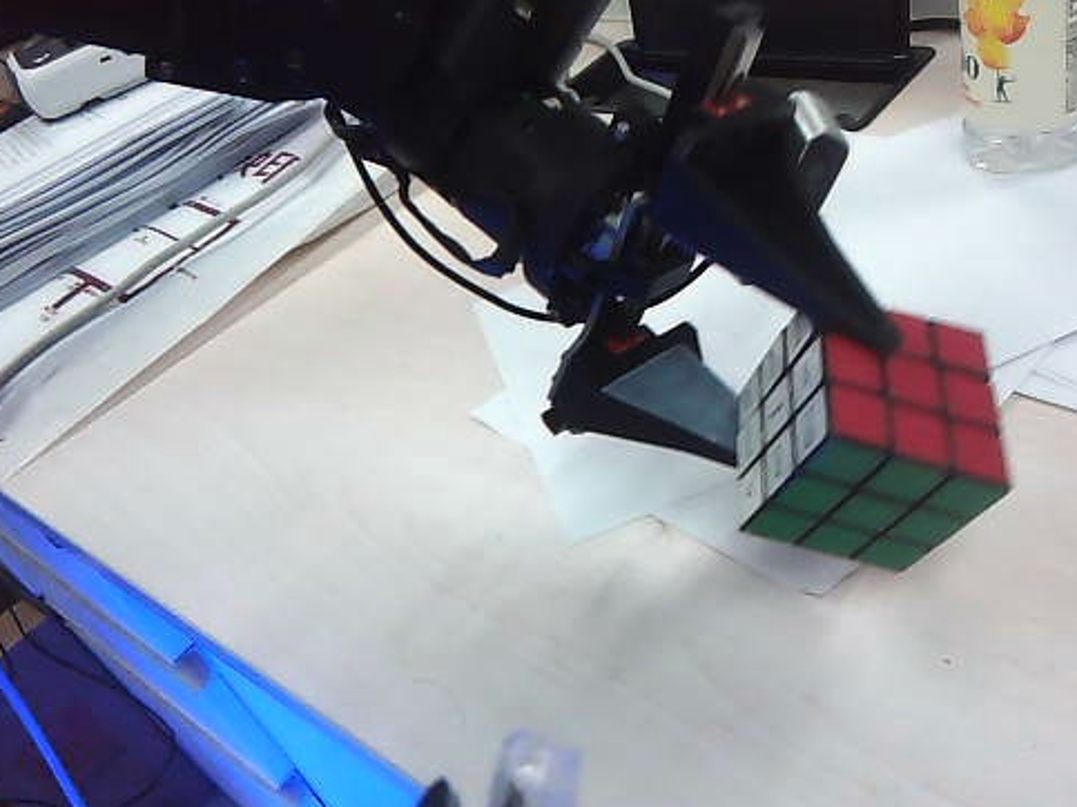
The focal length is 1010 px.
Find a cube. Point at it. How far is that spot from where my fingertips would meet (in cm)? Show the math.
Where the fingertips would meet: pixel (473, 795), depth ~ 9.6 cm
Cube: pixel (870, 453), depth ~ 28.6 cm
Forward = object depth - fingertip depth = 28.6 - 9.6 = 19.0 cm
Right of the fingertips ~ 9.4 cm
Down from the fingertips ~ -2.2 cm
Total distance = sqrt(forward**2 + right**2 + down**2) = sqrt(19.0**2 + 9.4**2 + (-2.2)**2) = 21.3 cm
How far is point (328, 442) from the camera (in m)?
0.518
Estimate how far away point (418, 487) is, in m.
0.473
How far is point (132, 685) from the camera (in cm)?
110.7
